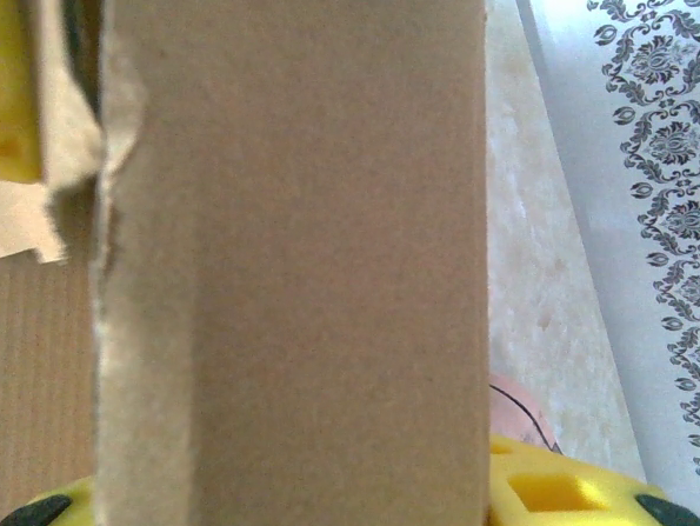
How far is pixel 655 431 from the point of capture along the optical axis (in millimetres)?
432

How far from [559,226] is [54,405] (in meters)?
0.345

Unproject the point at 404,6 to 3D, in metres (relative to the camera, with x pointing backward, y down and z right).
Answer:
(-0.056, -0.031, 0.007)

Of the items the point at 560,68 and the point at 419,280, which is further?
the point at 560,68

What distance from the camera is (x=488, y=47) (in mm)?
319

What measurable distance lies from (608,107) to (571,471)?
36.1cm

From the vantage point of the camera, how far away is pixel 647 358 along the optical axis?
0.410 m

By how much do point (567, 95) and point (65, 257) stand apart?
1.200 feet

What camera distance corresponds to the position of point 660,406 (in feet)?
1.378

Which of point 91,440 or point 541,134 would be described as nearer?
point 91,440

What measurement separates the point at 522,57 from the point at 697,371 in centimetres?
29.8

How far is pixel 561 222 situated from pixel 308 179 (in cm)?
35.8

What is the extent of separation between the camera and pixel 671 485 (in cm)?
44.2

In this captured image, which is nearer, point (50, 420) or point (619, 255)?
point (50, 420)

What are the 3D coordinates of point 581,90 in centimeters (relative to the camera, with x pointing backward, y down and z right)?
(-36.0, -13.5, 18.0)

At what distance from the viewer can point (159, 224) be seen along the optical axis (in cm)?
4.7

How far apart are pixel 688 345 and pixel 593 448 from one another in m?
0.118

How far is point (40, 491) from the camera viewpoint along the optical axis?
0.496ft

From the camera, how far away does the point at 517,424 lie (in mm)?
222

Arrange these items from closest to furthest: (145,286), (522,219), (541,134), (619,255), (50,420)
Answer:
(145,286)
(50,420)
(522,219)
(541,134)
(619,255)

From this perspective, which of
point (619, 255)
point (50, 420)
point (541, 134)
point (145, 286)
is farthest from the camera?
point (619, 255)

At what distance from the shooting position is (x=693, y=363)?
0.385 metres

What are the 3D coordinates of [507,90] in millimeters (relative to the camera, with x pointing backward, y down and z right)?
(-330, -123, 112)
